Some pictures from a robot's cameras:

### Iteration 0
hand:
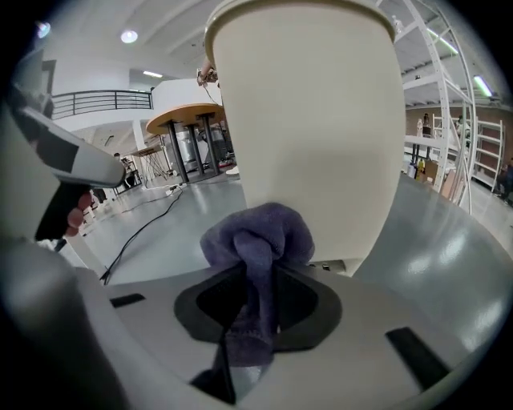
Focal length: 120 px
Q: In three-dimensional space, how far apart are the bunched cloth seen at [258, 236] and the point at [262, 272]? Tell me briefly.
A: ~31 mm
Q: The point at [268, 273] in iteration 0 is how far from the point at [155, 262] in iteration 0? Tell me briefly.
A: 406 mm or so.

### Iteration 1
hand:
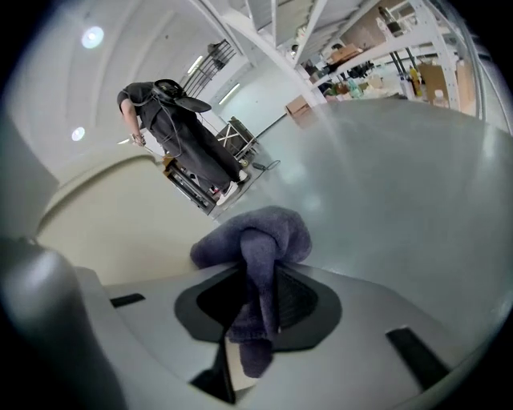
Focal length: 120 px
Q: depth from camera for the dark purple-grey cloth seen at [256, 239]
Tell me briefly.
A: Roughly 94 mm.
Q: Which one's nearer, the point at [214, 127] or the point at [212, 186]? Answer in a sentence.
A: That would be the point at [212, 186].
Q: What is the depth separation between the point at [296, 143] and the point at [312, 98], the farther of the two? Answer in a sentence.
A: That's about 558 mm.

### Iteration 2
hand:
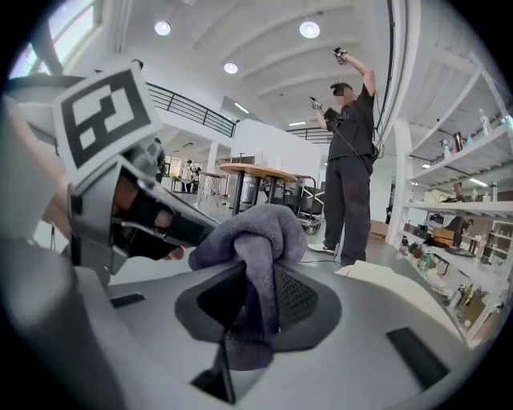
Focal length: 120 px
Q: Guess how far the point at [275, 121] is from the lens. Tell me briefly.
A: Around 6735 mm.
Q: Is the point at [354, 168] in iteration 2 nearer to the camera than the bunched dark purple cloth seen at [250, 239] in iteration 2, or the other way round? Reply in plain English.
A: The bunched dark purple cloth seen at [250, 239] in iteration 2, by the look of it.
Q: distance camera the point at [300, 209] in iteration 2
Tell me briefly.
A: Maybe 2607 mm.
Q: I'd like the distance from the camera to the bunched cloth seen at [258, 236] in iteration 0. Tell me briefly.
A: Close to 101 mm.
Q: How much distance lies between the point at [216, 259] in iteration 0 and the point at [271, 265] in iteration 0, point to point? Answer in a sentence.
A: I'd say 54 mm.
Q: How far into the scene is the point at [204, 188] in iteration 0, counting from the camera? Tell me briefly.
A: Roughly 954 mm from the viewpoint.
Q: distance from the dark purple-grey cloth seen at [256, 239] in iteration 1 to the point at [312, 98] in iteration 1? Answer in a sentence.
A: It comes to 2330 mm.
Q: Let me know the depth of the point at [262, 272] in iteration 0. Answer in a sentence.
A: That's 92 mm.
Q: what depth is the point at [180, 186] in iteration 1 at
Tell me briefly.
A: 1553 mm, roughly.
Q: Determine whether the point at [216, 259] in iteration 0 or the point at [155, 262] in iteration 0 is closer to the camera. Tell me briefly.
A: The point at [216, 259] in iteration 0, it seems.
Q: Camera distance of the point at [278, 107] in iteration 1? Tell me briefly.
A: 4218 mm, roughly.
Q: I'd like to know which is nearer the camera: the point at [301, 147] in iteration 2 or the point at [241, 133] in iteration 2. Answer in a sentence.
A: The closer one is the point at [301, 147] in iteration 2.
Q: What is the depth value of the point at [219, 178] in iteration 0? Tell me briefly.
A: 1182 mm or so.
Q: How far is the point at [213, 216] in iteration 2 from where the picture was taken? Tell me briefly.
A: Estimated at 1867 mm.
